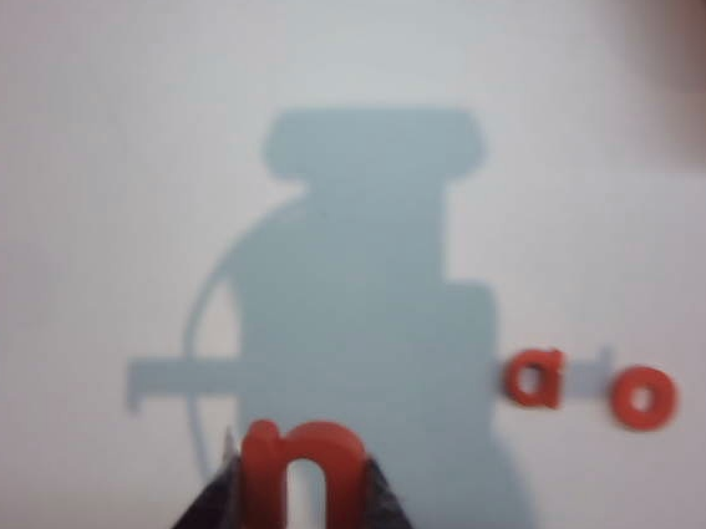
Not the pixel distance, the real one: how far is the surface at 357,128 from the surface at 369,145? Approximately 0.008 m.
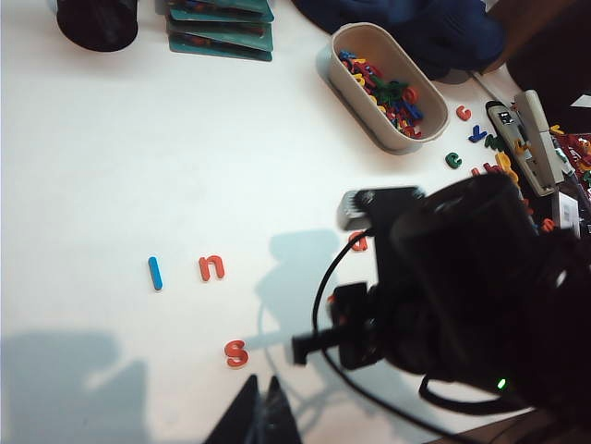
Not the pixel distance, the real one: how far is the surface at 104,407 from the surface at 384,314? Approximately 0.243 m.
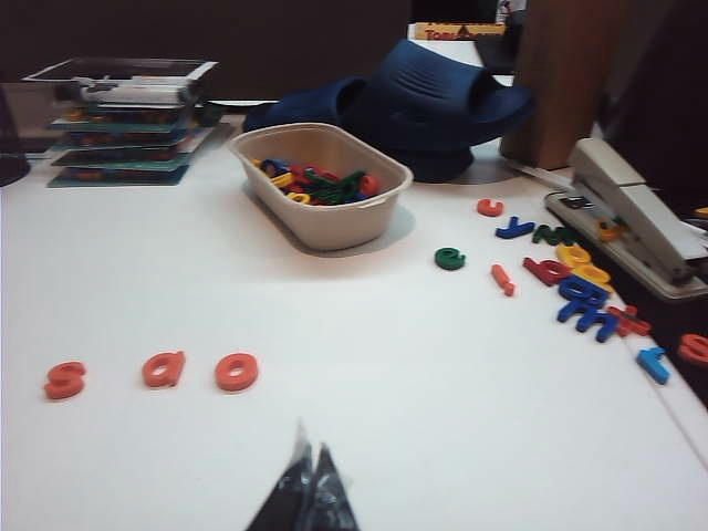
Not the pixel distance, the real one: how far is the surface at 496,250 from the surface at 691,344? Approximately 0.150 m.
